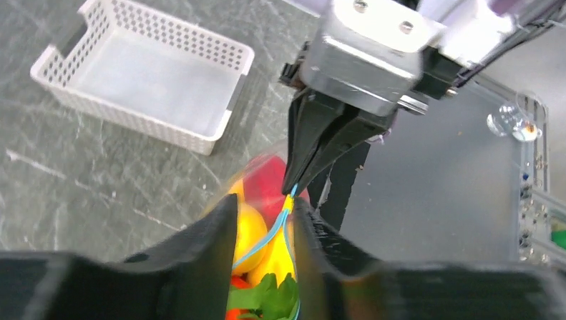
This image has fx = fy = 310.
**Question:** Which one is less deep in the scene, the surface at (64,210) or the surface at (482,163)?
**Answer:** The surface at (64,210).

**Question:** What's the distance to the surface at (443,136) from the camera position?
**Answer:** 71.9 cm.

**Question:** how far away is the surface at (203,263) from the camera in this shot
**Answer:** 7.0 cm.

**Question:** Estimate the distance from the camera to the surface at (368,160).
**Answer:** 63.8 cm.

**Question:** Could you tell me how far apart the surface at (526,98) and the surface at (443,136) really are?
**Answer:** 36.8 cm.

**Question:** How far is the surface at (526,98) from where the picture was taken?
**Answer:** 87.2 cm.

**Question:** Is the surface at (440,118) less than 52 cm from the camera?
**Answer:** Nope.

